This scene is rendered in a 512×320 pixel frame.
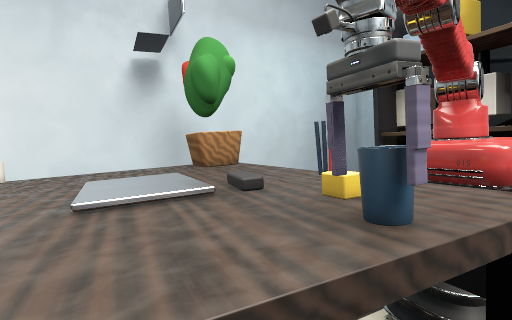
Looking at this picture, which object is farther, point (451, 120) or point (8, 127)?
point (8, 127)

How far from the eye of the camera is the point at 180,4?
5.992 ft

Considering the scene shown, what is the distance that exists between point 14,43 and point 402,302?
2423 millimetres

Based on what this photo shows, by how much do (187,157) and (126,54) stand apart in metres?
0.837

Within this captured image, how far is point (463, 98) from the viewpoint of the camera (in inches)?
37.70

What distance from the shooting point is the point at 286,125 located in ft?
8.817

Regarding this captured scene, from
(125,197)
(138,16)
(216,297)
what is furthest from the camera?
(138,16)

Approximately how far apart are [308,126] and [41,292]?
2.644 meters

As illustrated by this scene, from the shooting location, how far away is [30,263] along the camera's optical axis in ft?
1.142

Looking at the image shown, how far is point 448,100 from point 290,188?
658 mm

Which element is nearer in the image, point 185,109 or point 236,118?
point 185,109

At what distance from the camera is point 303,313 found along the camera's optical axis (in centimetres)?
25.3

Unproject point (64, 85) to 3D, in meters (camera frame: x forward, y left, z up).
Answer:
(1.944, 1.238, 0.482)

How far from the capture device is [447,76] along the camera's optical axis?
2.946ft

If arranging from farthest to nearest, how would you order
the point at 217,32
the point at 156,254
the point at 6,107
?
the point at 217,32
the point at 6,107
the point at 156,254

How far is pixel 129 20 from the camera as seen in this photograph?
209.9cm

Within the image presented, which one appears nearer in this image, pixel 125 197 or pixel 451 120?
pixel 125 197

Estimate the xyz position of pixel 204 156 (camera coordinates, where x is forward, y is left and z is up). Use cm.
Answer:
(152.4, 26.1, 1.8)

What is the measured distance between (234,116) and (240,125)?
8.9cm

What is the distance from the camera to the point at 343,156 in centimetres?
49.1

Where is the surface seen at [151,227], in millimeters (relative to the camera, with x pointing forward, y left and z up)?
(470, 163, -105)

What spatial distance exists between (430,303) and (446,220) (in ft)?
2.127

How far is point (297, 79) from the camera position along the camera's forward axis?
2721 mm
